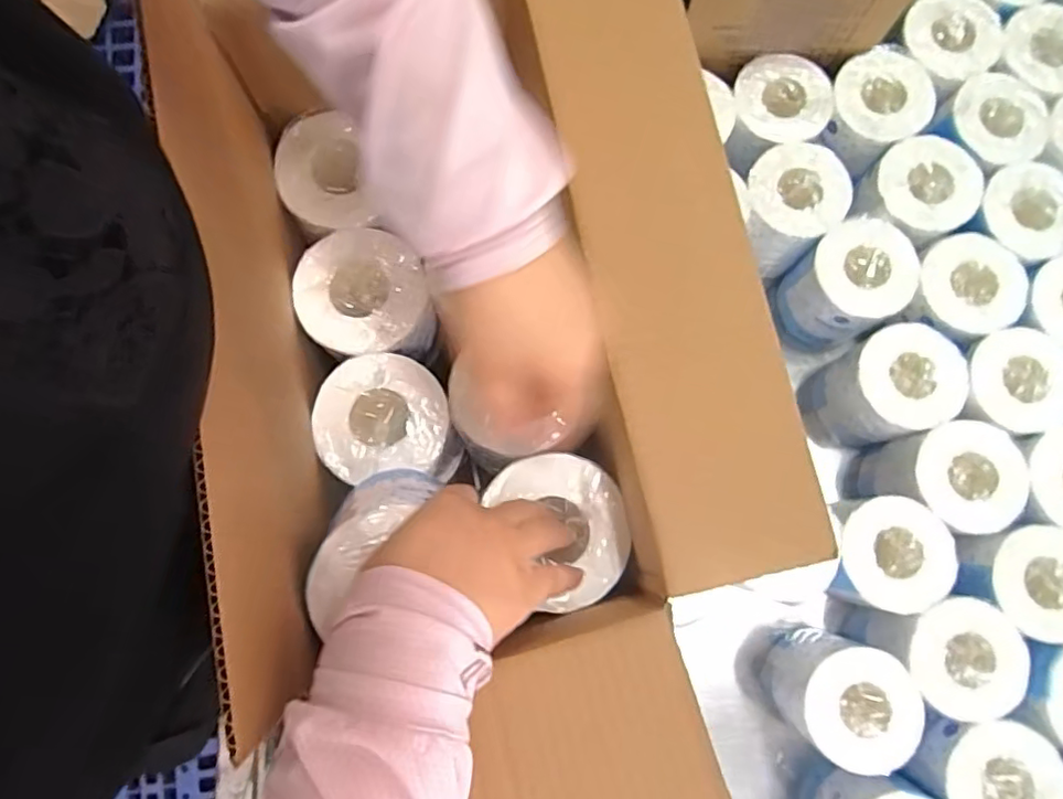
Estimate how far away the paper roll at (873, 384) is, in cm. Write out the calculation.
Endpoints: (801, 413), (965, 358)
Physical size ≈ 17.1 cm
Size in the image = sqrt((965 - 801)^2 + (413 - 358)^2) = 173 px
Focal length ≈ 640 px
Depth = focal length * physical size / size in the image = 640 * 17.1 / 173 = 63.3 cm
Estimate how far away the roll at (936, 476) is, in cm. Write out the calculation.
Endpoints: (868, 450), (1024, 510)
Physical size ≈ 16.2 cm
Size in the image = sqrt((1024 - 868)^2 + (510 - 450)^2) = 167 px
Depth = focal length * physical size / size in the image = 640 * 16.2 / 167 = 62.1 cm
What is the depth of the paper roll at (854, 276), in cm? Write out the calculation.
Endpoints: (775, 321), (913, 244)
Physical size ≈ 16.2 cm
Size in the image = sqrt((913 - 775)^2 + (321 - 244)^2) = 158 px
Depth = focal length * physical size / size in the image = 640 * 16.2 / 158 = 65.6 cm
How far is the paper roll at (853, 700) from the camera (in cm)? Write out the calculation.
Endpoints: (777, 636), (911, 758)
Physical size ≈ 16.1 cm
Size in the image = sqrt((911 - 777)^2 + (758 - 636)^2) = 181 px
Depth = focal length * physical size / size in the image = 640 * 16.1 / 181 = 56.9 cm
